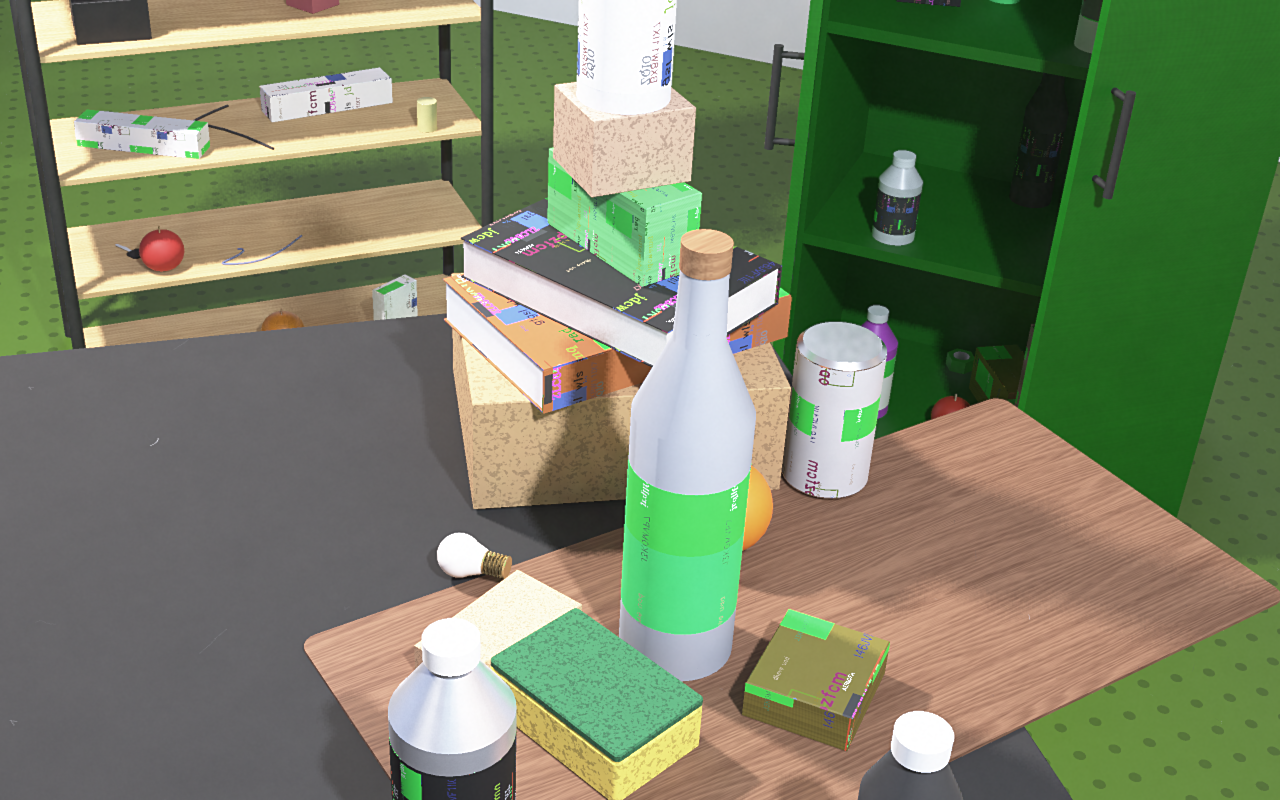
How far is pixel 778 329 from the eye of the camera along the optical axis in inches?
48.84

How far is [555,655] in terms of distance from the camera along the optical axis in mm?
1013

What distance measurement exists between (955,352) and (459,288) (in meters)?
1.480

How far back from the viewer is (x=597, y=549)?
46.02 inches

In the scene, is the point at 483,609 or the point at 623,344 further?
the point at 623,344

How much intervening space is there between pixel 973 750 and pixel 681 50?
285.7cm

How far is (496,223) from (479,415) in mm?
165

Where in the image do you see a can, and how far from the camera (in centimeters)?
(833, 409), 118.4 centimeters

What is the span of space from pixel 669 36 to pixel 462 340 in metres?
0.280

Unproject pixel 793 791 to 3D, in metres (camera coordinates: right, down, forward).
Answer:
(0.093, 0.236, 0.982)

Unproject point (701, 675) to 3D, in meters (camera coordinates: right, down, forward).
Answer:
(0.040, 0.179, 1.060)

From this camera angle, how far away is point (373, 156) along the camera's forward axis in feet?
10.302

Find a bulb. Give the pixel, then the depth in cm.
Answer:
[471, 558], 111.8 cm

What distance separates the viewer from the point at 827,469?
1213 millimetres

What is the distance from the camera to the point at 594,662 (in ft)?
3.311

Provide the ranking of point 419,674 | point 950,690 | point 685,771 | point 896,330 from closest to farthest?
point 419,674
point 685,771
point 950,690
point 896,330

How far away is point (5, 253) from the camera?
274.8 cm

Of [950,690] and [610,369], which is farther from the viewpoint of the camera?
[610,369]

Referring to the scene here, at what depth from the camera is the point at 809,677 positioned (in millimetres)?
1024
